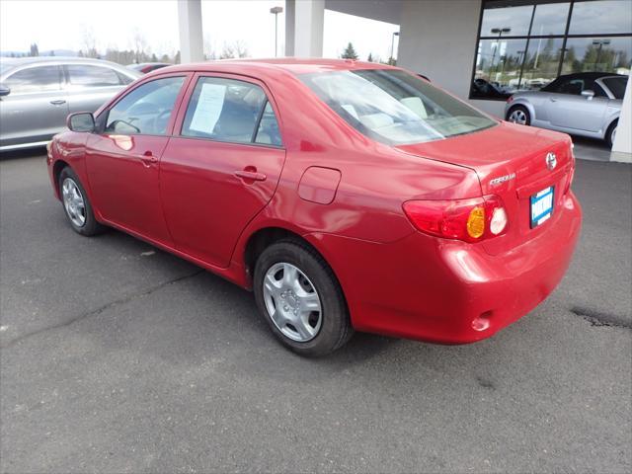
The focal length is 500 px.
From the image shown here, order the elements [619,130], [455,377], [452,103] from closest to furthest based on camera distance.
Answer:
[455,377]
[452,103]
[619,130]

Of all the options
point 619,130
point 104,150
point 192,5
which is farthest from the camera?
point 192,5

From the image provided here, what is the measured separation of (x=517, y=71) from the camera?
1377 centimetres

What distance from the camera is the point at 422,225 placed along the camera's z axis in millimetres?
2107

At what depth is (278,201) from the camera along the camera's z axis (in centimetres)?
260

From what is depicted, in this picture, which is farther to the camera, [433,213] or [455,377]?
[455,377]

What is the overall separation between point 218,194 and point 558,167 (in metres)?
1.89

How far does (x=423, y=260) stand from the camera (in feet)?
7.00

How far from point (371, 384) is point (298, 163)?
47.8 inches

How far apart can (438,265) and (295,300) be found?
92 cm

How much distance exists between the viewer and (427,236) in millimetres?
2104

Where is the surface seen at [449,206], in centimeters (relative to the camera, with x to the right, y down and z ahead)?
(56, -13, 208)

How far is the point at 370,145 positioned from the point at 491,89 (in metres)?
13.0

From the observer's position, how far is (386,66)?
3436 millimetres

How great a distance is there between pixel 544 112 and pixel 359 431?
962cm

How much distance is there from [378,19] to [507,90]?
898cm

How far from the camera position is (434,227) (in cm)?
210

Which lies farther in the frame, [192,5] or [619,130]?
[192,5]

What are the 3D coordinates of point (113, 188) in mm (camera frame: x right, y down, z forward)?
(-1606, -387, 3938)

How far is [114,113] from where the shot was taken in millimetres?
4039

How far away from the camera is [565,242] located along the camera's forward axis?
2609 mm

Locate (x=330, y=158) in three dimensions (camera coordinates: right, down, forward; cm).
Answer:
(7, -39, 246)

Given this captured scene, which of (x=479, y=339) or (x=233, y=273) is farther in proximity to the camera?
(x=233, y=273)
